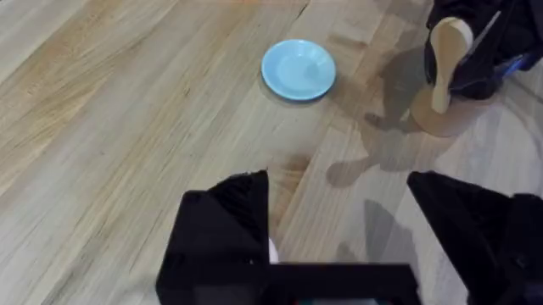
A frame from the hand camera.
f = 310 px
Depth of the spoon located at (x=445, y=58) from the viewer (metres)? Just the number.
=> 0.220
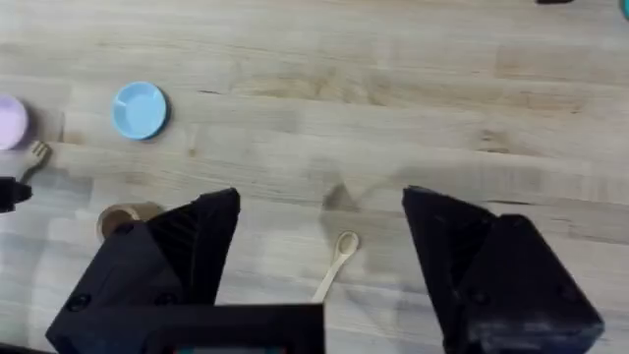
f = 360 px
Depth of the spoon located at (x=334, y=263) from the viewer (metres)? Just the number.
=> 0.449
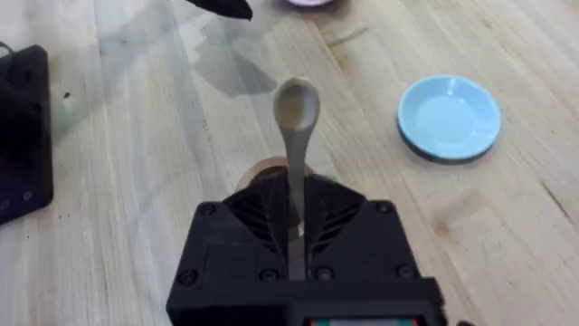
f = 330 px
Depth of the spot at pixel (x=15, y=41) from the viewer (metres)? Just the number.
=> 0.393
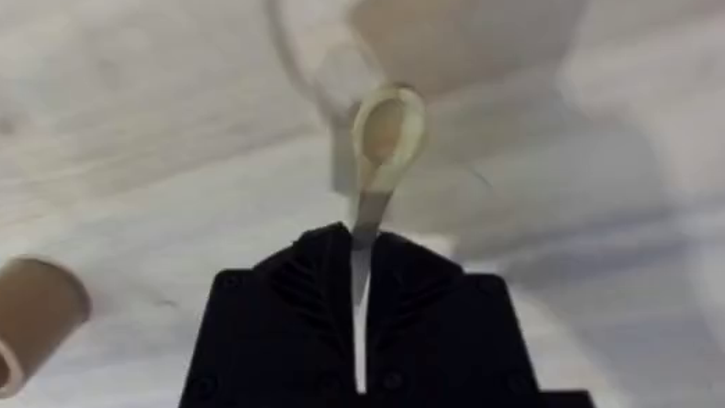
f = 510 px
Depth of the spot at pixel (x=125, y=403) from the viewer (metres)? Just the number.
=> 0.359
